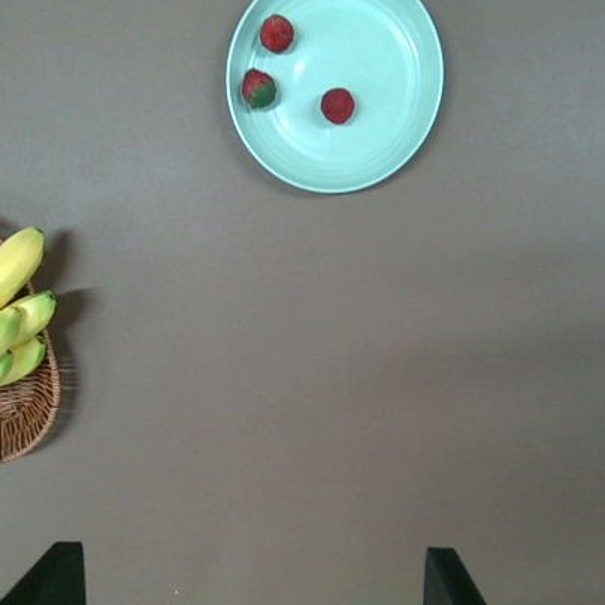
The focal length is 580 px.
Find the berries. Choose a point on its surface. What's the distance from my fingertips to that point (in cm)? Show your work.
Where the fingertips would meet: at (255, 579), depth ≈ 16.4 cm
Berries: at (259, 88), depth ≈ 51.7 cm
Ahead = object depth − fingertip depth = 51.7 − 16.4 = 35.3 cm
Right of the fingertips ≈ -1.9 cm
Down from the fingertips ≈ -30.6 cm
Straight-line distance = √(ahead² + right² + down²) = √(35.3² + (-1.9)² + (-30.6)²) = 46.8 cm
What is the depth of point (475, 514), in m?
0.661
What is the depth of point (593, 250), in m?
0.580
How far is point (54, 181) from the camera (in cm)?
58.9
